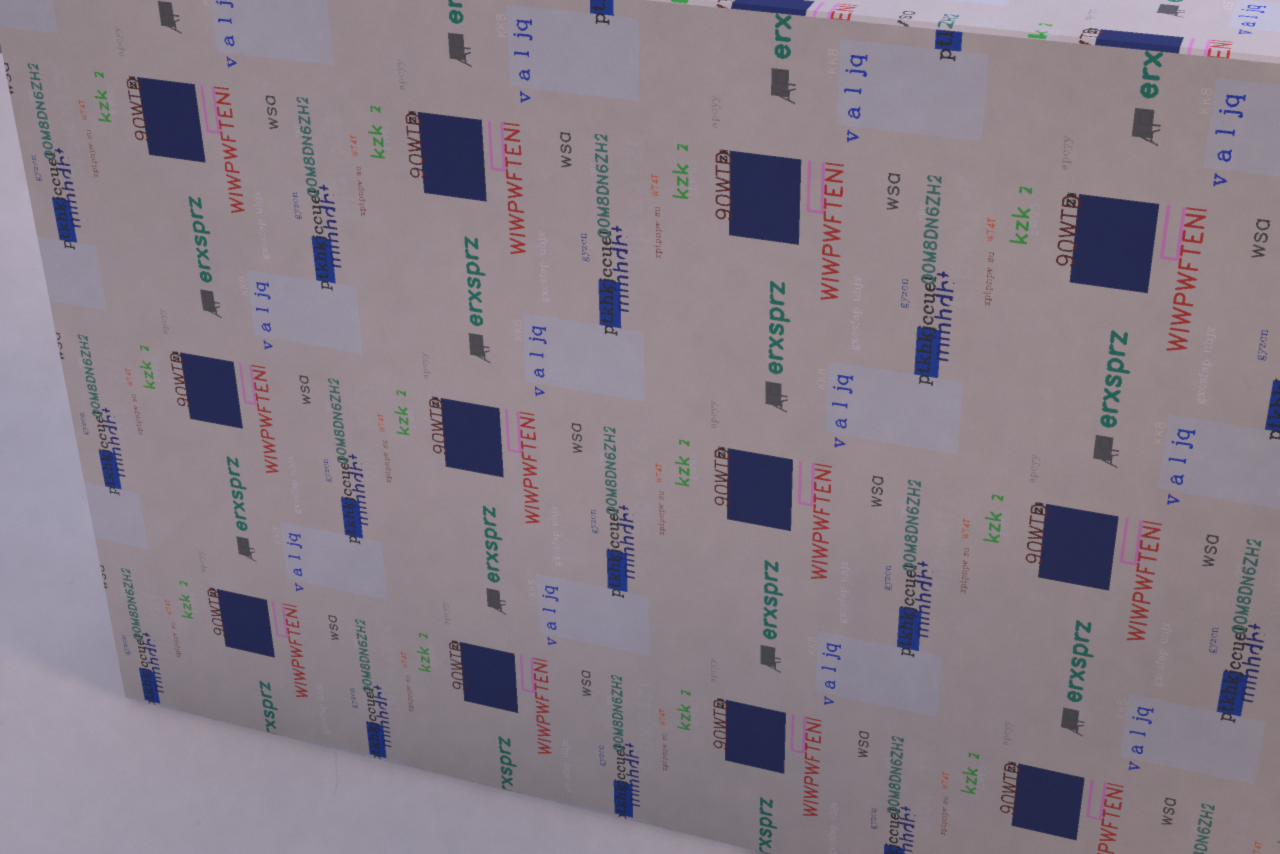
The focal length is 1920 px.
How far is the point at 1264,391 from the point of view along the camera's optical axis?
1.039 ft

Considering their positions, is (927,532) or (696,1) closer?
(696,1)

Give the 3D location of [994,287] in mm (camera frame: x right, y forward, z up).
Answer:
(60, 325, 24)

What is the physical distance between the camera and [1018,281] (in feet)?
1.06

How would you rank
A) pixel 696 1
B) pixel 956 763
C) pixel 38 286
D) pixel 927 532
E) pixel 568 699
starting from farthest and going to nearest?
pixel 38 286, pixel 568 699, pixel 956 763, pixel 927 532, pixel 696 1

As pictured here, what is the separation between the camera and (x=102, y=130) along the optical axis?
0.38 m

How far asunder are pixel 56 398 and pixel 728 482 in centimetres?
29.6

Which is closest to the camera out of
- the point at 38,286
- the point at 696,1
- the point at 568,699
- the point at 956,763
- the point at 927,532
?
the point at 696,1

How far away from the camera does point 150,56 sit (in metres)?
0.36

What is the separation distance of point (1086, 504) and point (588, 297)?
0.320 ft

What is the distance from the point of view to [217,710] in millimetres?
447

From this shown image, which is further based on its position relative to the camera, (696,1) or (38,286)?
(38,286)

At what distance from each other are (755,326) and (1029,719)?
9.4cm

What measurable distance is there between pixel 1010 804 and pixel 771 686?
52 millimetres

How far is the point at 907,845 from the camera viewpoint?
0.39 m

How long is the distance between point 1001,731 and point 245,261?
17.4cm

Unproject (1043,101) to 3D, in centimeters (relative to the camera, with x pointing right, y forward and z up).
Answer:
(6.4, 30.6, 5.2)

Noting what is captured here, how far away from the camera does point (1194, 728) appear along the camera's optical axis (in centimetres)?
35.3

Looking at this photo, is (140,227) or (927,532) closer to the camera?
(927,532)

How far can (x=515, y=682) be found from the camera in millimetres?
409

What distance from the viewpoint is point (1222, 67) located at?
294 millimetres

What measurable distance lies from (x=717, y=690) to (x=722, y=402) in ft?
0.22

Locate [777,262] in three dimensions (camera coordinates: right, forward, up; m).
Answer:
(0.024, 0.337, 0.029)
